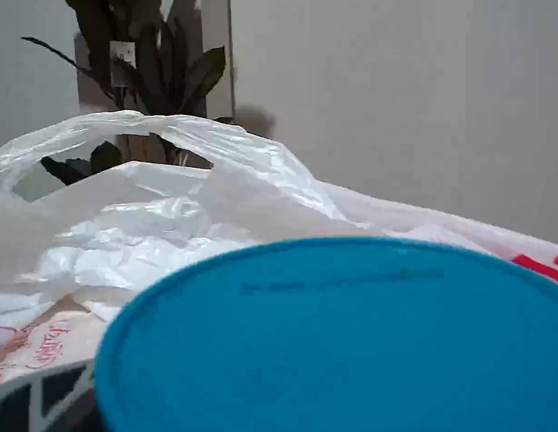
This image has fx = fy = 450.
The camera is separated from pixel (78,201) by 27 cm.
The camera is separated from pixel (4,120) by 196 cm.
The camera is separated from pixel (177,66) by 134 cm.
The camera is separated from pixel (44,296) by 23 cm.
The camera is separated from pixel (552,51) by 105 cm.
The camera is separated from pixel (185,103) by 135 cm.
